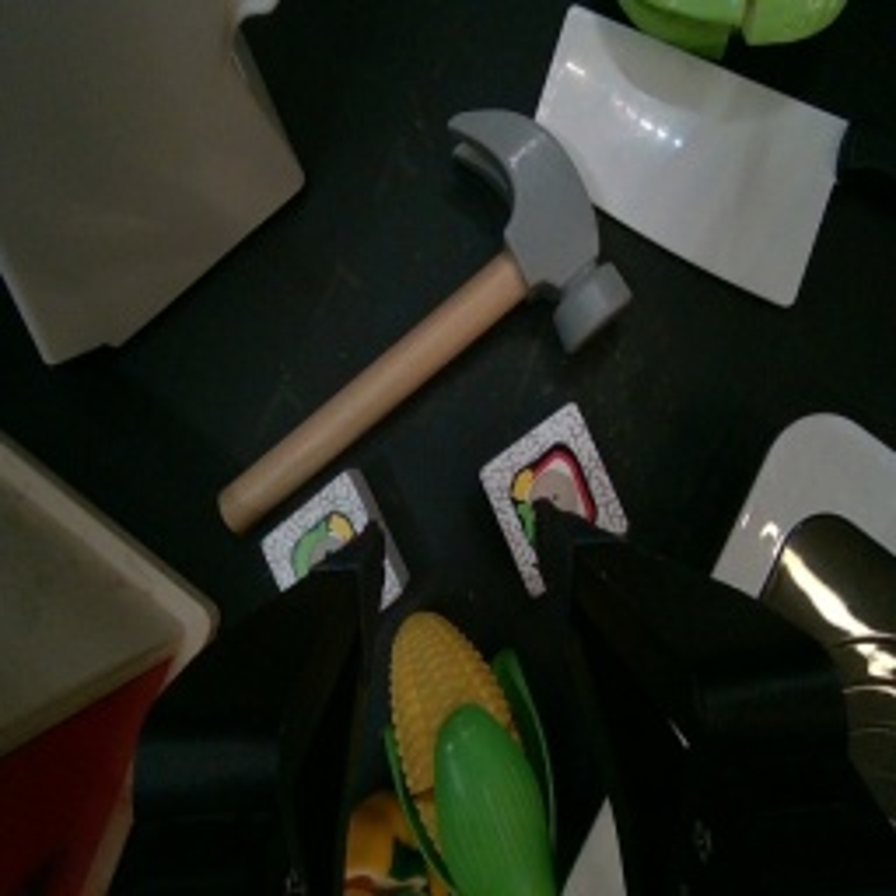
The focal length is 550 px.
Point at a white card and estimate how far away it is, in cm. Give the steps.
Location: (684, 141)
Opposite edges: (542, 98), (820, 216)
Apparent size = sqrt((820 - 542)^2 + (216 - 98)^2) = 302 px
True size: about 10.4 cm
Depth = focal length * true size / apparent size = 550 * 10.4 / 302 = 18.9 cm
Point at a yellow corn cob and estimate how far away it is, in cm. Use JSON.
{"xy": [439, 694], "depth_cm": 17.6}
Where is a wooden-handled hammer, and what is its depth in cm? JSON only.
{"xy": [491, 299], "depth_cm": 19.5}
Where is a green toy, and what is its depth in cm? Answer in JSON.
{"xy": [491, 813], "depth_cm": 16.4}
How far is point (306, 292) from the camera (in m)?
0.217
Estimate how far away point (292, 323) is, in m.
0.218
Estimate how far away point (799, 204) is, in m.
0.193
